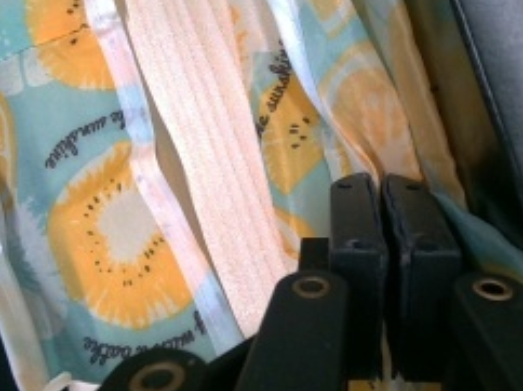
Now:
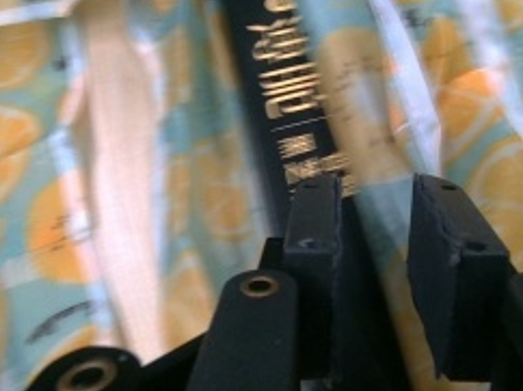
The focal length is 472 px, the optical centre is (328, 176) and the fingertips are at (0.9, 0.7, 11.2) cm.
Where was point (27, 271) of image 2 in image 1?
[36, 72]
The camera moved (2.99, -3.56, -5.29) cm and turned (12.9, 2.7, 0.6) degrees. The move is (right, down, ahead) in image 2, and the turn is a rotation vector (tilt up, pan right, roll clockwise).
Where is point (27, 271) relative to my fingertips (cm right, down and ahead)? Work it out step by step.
In image 1: (36, 72)
Lens distortion: small
Without the rotation = (36, 72) rotated by (-12.9, -2.7, -0.6) degrees = (11, 182)
Shift in y = 182 − 271 = -89 px
Pixels from centre = 182 − 176 = 6 px
Depth = (focal length × move down − pixels from centre × move ahead) / shift = (472 × (-3.56) − 6 × (-5.29)) / (-89) = (-1680.32 − (-31.74)) / (-89) = -1648.58 / (-89) = 18.5 cm
Right of the camera = (x − centre x) × depth / focal length = (27 − 328) × 18.5 / 472 = -11.8 cm
Down from the camera = (y − centre y) × depth / focal length = (271 − 176) × 18.5 / 472 = 3.7 cm
Offset = (right, down, depth) − fingertips = (-11.8, 3.7, 18.5) − (0.9, 0.7, 11.2) = (-12.7, 3.0, 7.3) cm
Would closing now pinch that exact spot? no
